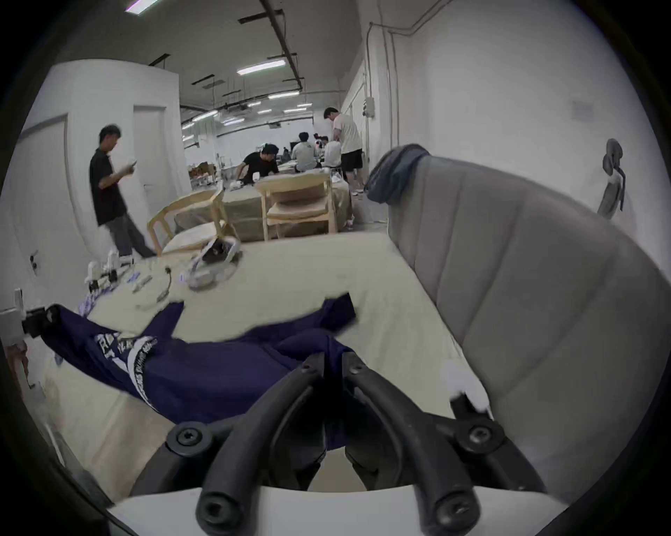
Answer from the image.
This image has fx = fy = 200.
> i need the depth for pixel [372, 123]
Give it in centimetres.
284.8 centimetres
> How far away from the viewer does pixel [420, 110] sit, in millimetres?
2166 millimetres
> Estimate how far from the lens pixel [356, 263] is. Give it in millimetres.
710 millimetres
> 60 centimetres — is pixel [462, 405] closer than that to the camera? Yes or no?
Yes
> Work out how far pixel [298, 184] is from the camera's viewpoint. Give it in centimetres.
122.9 centimetres
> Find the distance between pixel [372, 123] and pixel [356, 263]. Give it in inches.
132.1 inches
